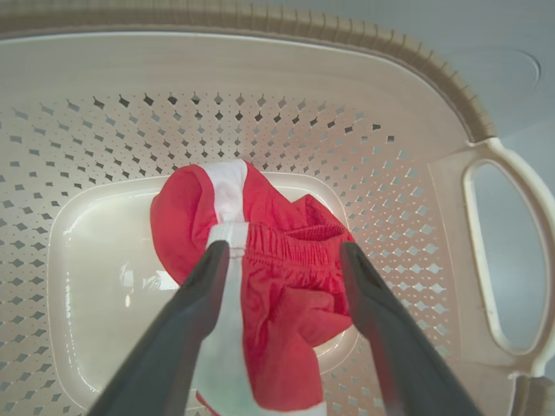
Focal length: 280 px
> Need the farther of the spot at (458, 131) and the spot at (398, 101) from the camera. Answer in JSON.
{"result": "spot at (398, 101)"}
> I'd like the distance from the camera to the spot at (420, 176). In centimetres, please. Answer in JSON.
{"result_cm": 14.8}
> is the spot at (417, 249) closer than 30 cm to the camera
Answer in JSON.
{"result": true}
> What's the distance to the spot at (443, 273) from the camera position, in centimetres? Answer in JSON.
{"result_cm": 13.3}
> Estimate the camera's range to the spot at (453, 162). In centimetres, please. Answer in JSON.
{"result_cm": 12.8}
> What's the distance from my viewpoint to the spot at (446, 189), in centimetres? Answer in JSON.
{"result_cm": 13.2}
